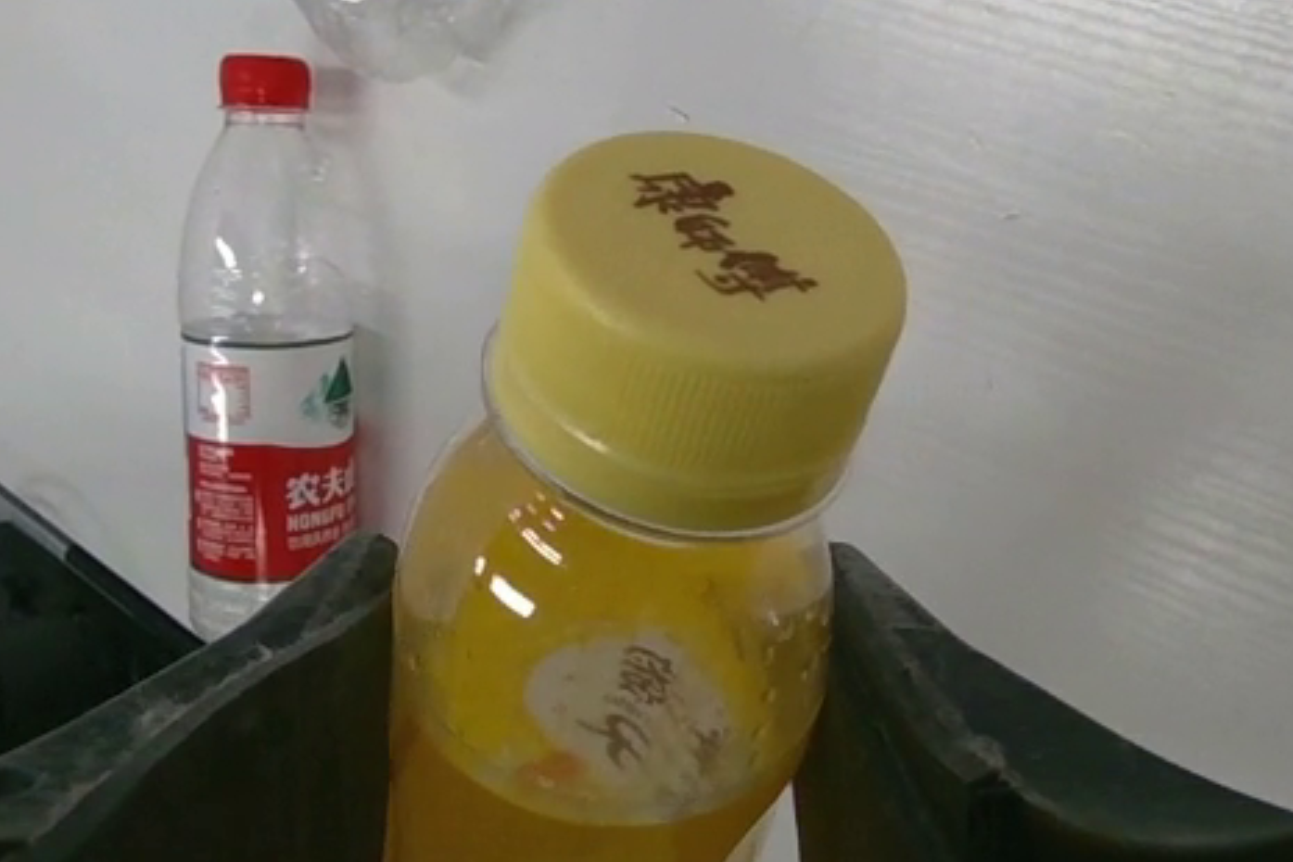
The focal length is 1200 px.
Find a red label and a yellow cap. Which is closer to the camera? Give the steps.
Red label: at (268, 488), depth ≈ 43.8 cm
Yellow cap: at (704, 307), depth ≈ 9.2 cm
Compare the depths: 9.2 < 43.8
Closer: yellow cap
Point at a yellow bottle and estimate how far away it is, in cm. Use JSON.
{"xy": [613, 571], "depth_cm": 10.1}
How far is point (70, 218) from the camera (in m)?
0.572
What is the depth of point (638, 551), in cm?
10.1
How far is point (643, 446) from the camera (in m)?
0.093
